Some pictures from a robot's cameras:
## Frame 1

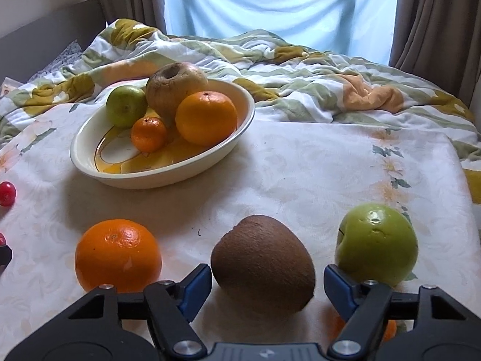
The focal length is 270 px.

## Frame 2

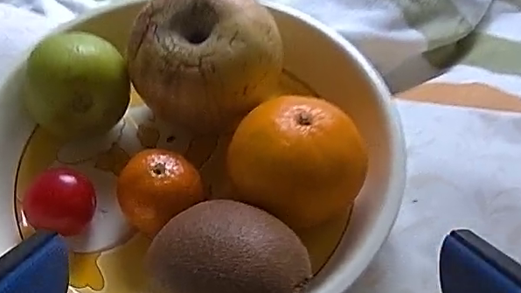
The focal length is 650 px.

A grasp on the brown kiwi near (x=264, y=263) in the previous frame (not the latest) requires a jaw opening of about 2.0 inches.
